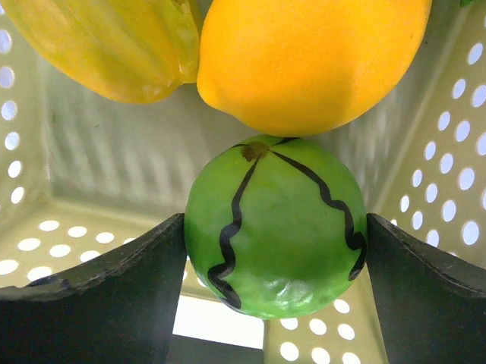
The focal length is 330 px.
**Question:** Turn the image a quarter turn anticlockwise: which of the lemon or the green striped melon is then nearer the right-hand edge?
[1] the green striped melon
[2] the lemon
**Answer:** [1] the green striped melon

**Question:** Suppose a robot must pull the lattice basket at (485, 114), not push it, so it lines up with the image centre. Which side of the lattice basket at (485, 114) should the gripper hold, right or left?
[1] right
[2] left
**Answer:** [2] left

